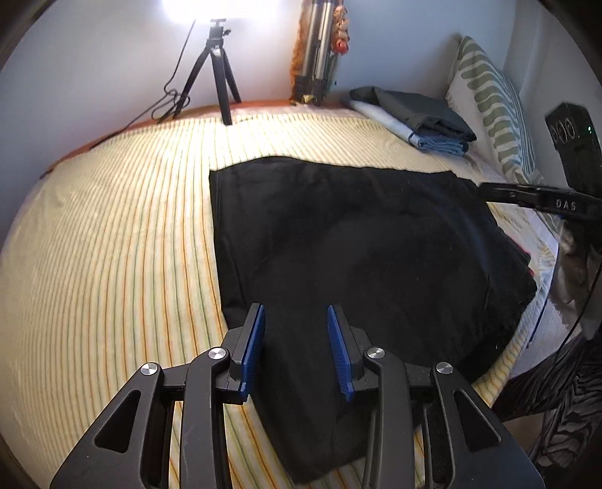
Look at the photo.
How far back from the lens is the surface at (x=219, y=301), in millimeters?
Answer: ~150 mm
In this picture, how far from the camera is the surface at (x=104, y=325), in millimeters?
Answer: ~120 mm
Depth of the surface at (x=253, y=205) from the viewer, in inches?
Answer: ~7.3 in
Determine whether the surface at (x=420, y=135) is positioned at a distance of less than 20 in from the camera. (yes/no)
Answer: Yes
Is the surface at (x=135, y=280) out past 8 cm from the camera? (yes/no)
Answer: Yes
